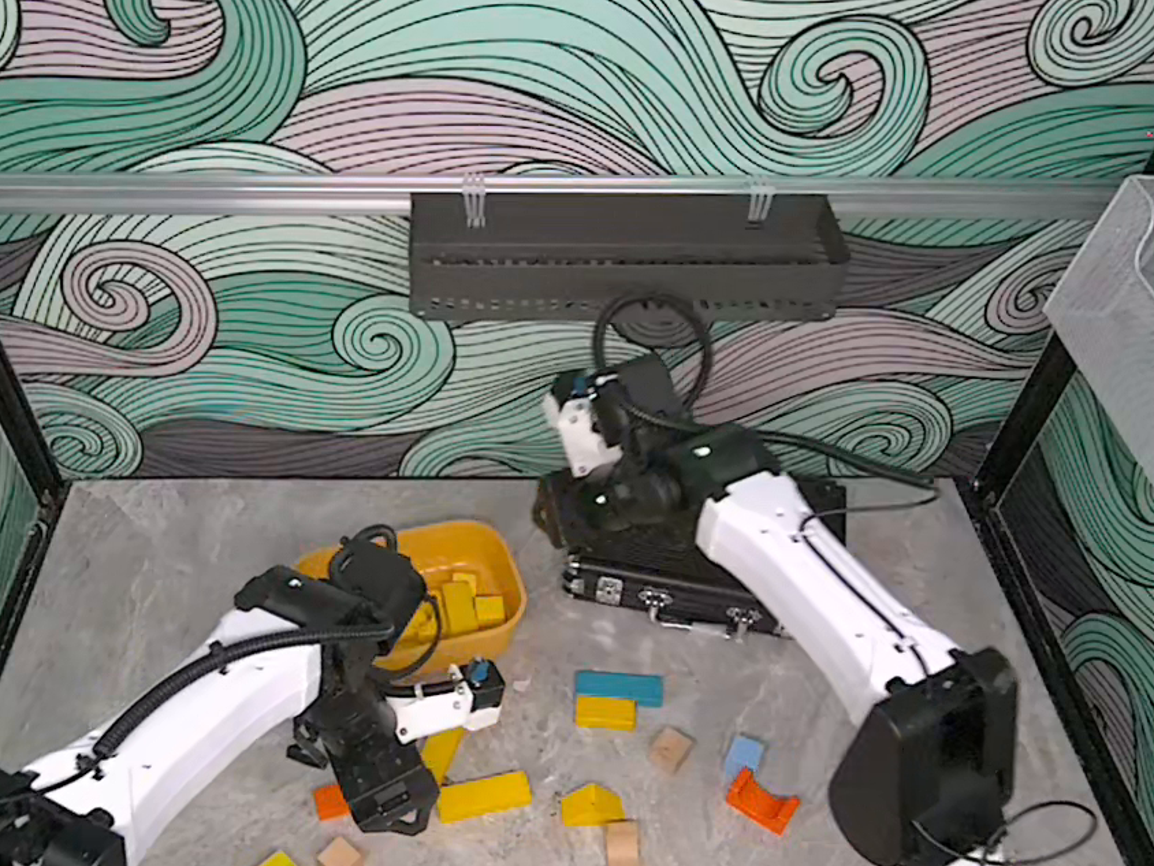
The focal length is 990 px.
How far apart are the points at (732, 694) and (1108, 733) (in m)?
0.409
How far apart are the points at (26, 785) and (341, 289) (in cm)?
72.4
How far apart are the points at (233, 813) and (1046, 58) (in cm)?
101.5
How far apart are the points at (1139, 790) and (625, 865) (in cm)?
54.8
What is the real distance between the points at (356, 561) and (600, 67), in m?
0.517
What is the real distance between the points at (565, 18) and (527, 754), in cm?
67.8
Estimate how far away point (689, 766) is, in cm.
97.8
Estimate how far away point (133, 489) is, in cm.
123.8
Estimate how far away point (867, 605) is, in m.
0.604
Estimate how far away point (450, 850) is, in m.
0.931
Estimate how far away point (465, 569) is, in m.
1.126
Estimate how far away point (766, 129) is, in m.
0.941
